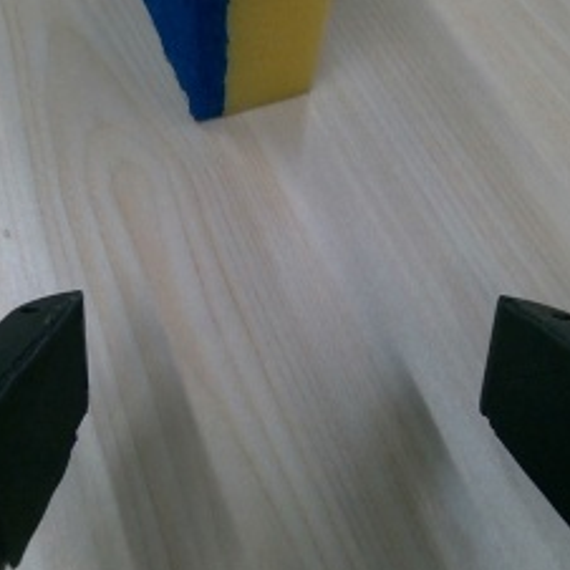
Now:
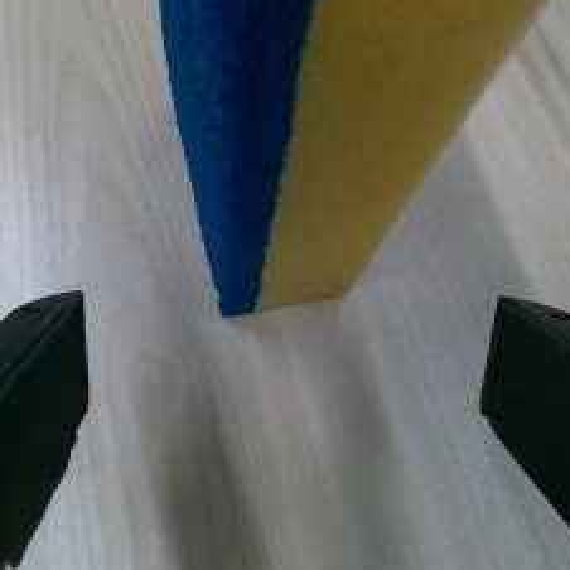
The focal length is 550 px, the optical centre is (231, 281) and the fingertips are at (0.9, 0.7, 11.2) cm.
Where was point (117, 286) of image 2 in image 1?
[87, 110]
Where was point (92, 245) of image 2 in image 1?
[58, 80]
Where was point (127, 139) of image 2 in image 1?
out of view
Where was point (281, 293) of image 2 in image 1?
[246, 97]
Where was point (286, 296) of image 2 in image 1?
[251, 99]
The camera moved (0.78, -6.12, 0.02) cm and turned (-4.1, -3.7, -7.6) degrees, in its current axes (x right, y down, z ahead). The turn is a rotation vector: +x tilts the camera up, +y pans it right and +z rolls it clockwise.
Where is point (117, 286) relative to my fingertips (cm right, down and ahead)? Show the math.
Match in image 1: (87, 110)
Lens distortion: small
Corrected for the turn = (87, 110) rotated by (4.1, 3.7, 7.6) degrees = (148, 53)
Parallax in y = 53 - 286 = -233 px
Pixels from centre = 53 - 281 = -228 px
Depth = (focal length × move down - pixels from centre × move ahead) / parallax = (550 × (-6.12) - (-228) × 0.02) / (-233) = (-3366 - (-4.56)) / (-233) = -3361.44 / (-233) = 14.4 cm
Right of the camera = (x - centre x) × depth / focal length = (117 - 231) × 14.4 / 550 = -3.0 cm
Down from the camera = (y - centre y) × depth / focal length = (286 - 281) × 14.4 / 550 = 0.1 cm
From the fingertips = (right, down, depth) - fingertips = (-3.0, 0.1, 14.4) - (0.9, 0.7, 11.2) = (-3.9, -0.6, 3.2) cm
Would the fingertips close on that exact spot? no
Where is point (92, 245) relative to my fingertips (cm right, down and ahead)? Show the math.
Match in image 1: (58, 80)
Lens distortion: small
Corrected for the turn = (58, 80) rotated by (4.1, 3.7, 7.6) degrees = (122, 19)
Parallax in y = 19 - 245 = -226 px
Pixels from centre = 19 - 281 = -262 px
Depth = (focal length × move down - pixels from centre × move ahead) / parallax = (550 × (-6.12) - (-262) × 0.02) / (-226) = (-3366 - (-5.24)) / (-226) = -3360.76 / (-226) = 14.9 cm
Right of the camera = (x - centre x) × depth / focal length = (92 - 231) × 14.9 / 550 = -3.8 cm
Down from the camera = (y - centre y) × depth / focal length = (245 - 281) × 14.9 / 550 = -1.0 cm
From the fingertips = (right, down, depth) - fingertips = (-3.8, -1.0, 14.9) - (0.9, 0.7, 11.2) = (-4.7, -1.7, 3.7) cm
Would the fingertips close on that exact spot? no
